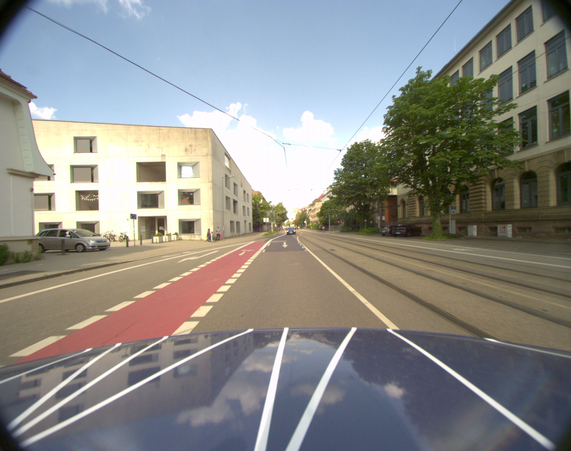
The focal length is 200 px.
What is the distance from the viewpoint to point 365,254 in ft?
36.6

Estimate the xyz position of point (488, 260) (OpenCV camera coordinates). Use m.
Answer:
(8.50, 1.39, 8.44)

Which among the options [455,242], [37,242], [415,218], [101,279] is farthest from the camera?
[415,218]

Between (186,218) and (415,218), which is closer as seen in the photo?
(186,218)

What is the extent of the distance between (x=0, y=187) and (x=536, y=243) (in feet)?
98.9

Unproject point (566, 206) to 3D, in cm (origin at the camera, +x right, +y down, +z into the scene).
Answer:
(1965, -152, 1406)

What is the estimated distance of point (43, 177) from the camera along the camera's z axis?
9.99 metres

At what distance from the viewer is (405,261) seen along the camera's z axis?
28.9ft

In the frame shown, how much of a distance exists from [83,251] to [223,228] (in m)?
15.7

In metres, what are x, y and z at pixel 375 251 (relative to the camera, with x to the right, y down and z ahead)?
(5.37, 1.44, 12.06)

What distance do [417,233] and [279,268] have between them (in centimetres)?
2297

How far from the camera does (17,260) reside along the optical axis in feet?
29.7

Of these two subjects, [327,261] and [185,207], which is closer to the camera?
[327,261]

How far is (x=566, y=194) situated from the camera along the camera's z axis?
14045 millimetres

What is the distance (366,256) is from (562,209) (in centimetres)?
1583

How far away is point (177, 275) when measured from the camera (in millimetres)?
7324

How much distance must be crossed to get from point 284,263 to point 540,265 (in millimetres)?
9603

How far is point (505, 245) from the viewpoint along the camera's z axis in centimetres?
1351

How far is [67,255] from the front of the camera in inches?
485

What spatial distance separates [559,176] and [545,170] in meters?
0.85

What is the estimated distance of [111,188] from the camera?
24091 millimetres

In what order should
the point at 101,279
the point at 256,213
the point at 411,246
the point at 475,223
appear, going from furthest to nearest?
the point at 256,213 > the point at 475,223 > the point at 411,246 > the point at 101,279

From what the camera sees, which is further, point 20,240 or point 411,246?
point 411,246
